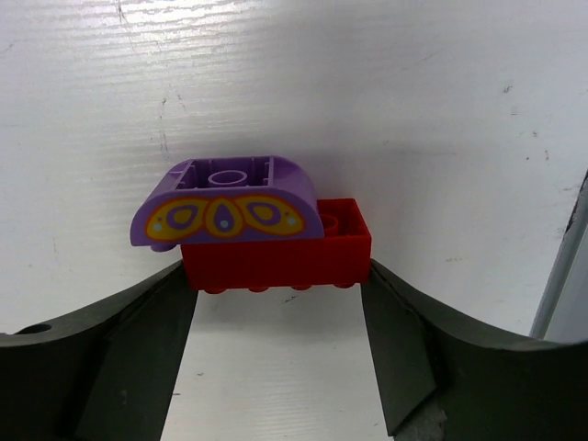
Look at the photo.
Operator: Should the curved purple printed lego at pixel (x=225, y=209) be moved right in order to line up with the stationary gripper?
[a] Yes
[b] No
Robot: [a]
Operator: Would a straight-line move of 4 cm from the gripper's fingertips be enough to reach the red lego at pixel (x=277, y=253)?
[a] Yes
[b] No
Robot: [a]
